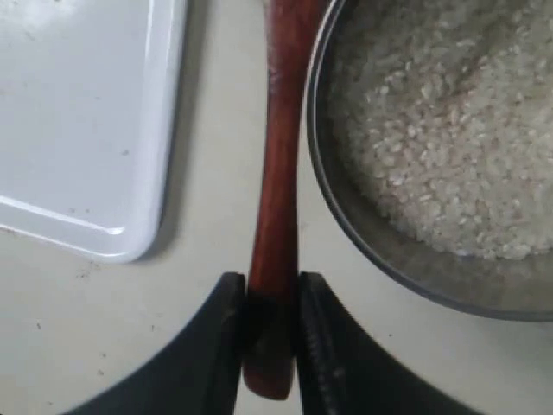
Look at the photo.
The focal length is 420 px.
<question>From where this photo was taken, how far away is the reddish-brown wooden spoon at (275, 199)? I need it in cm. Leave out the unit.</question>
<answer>10.0</answer>
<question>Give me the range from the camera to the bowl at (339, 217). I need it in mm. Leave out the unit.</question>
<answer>145</answer>
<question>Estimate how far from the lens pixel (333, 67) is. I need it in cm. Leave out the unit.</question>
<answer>14.1</answer>
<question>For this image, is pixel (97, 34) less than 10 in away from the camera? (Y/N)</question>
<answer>Y</answer>
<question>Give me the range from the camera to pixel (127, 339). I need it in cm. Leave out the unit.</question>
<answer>27.0</answer>
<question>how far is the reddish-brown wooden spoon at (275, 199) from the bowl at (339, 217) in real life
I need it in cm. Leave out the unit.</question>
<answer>5.1</answer>
